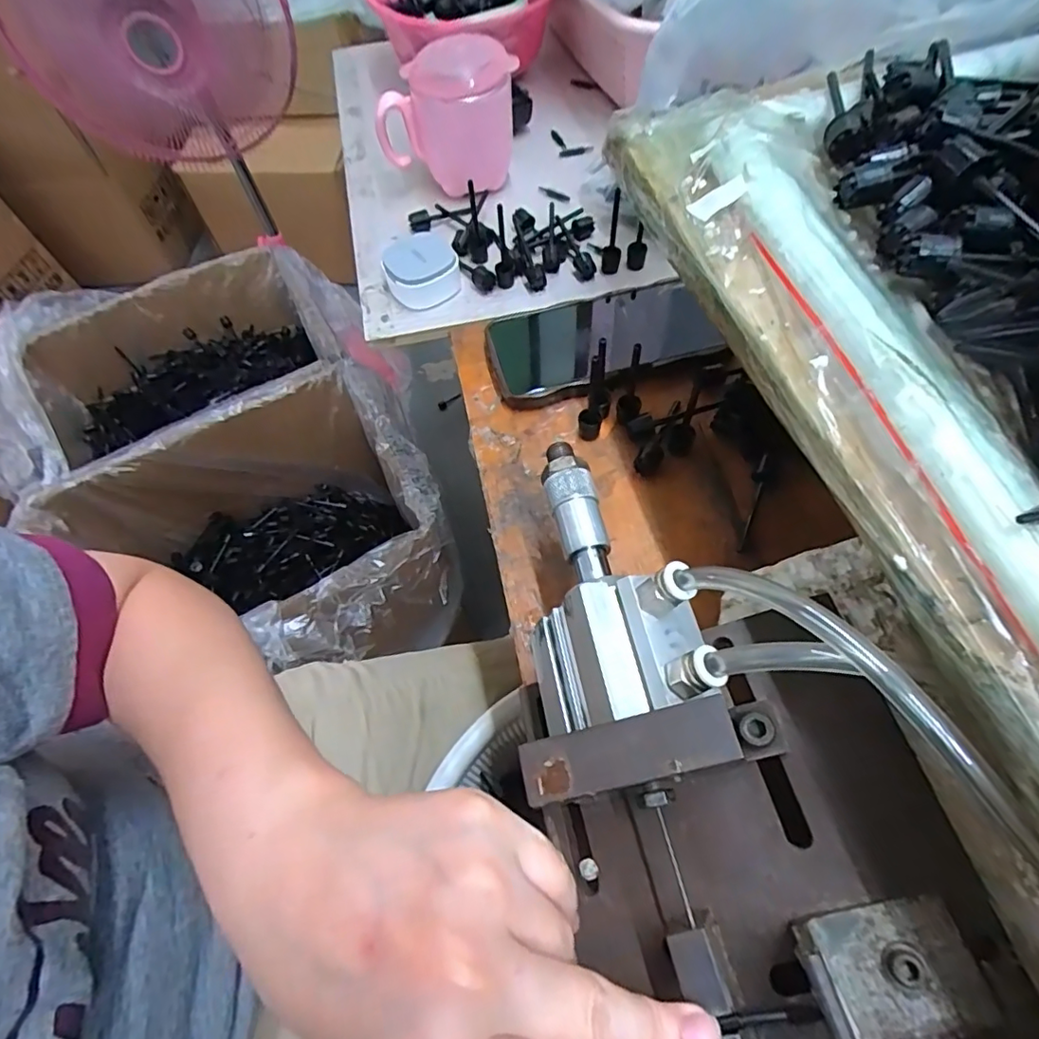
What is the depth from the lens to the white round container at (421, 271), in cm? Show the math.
Opposite edges: (382, 270), (460, 270)
Real span across the view ≈ 6.1 cm
Span in pixels = 460 − 382 = 78 px
Focal length ≈ 560 px
Depth = focal length × real span ÷ span in pixels = 560 × 6.1 ÷ 78 = 43.8 cm
